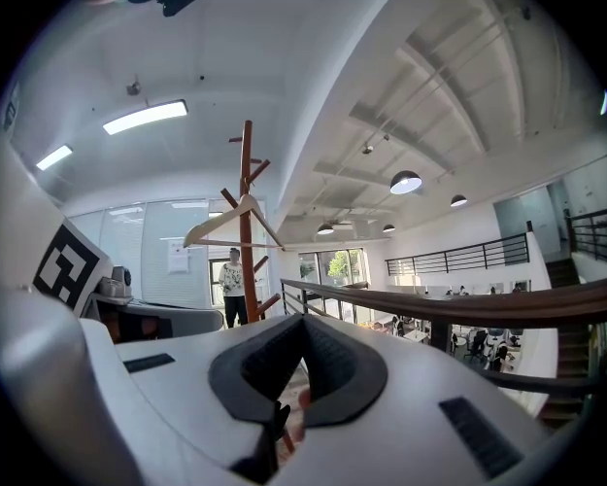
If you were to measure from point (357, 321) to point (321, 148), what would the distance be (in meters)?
7.061

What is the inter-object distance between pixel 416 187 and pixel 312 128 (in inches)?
76.78

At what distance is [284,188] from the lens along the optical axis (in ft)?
6.129

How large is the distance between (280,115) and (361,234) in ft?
14.043

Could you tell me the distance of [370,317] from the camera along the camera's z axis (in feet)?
20.213

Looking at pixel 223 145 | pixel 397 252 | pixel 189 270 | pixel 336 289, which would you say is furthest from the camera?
pixel 397 252

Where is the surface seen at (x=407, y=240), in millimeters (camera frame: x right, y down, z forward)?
(4333, -105, 5379)

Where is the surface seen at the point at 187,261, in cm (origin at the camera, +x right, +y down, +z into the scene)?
(-168.1, 27.4, 180.6)

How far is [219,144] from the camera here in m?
2.242

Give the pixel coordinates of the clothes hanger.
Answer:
[209,225]

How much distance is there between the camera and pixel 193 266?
72.12 inches

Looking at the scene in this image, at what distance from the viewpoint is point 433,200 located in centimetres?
400.5

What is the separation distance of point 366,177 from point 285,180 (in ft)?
9.511

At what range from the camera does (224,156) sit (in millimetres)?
2291

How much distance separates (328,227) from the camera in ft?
14.343

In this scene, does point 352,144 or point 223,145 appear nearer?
point 223,145

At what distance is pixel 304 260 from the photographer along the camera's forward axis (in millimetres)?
5919

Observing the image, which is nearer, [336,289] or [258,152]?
[336,289]
